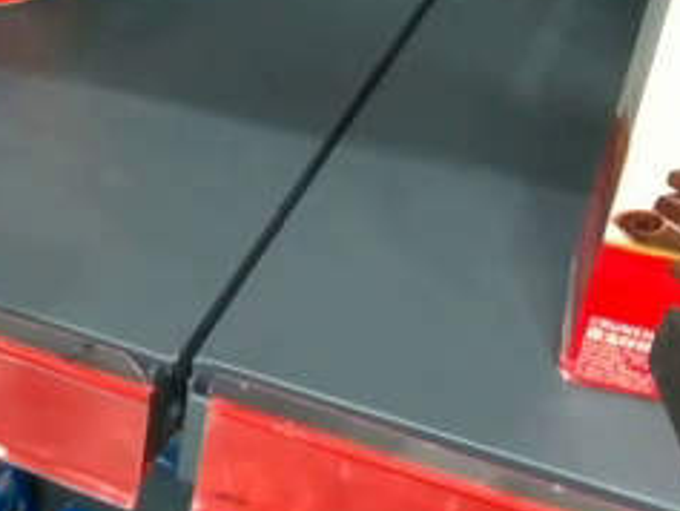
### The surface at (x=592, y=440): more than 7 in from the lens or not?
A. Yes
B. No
A. Yes

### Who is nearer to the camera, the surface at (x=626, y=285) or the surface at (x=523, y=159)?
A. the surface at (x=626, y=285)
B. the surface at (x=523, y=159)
A. the surface at (x=626, y=285)

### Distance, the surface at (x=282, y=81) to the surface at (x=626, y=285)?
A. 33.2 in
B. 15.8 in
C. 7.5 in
C. 7.5 in

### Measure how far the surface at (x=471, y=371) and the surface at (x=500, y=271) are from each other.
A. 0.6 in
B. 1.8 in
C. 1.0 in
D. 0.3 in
B. 1.8 in

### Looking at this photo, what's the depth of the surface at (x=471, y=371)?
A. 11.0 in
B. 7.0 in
A. 11.0 in

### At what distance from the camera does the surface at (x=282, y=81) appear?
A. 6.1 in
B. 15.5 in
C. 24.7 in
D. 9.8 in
B. 15.5 in

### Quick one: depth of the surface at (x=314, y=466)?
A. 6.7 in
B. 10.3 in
B. 10.3 in

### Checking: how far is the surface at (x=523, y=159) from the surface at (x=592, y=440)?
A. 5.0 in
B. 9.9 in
A. 5.0 in

